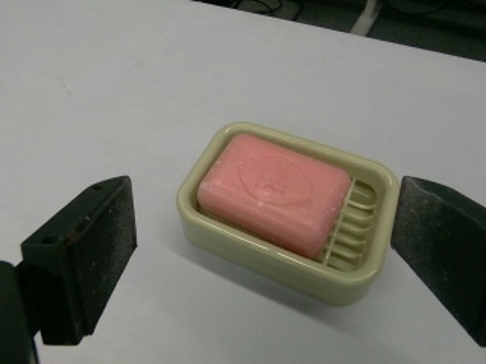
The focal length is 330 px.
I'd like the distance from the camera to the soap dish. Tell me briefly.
Estimated at 16.7 centimetres.
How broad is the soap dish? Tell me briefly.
About 12.0 centimetres across.
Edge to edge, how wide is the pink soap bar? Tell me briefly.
About 7.5 centimetres.
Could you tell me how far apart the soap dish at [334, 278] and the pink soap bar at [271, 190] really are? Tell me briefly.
That's roughly 5.6 centimetres.
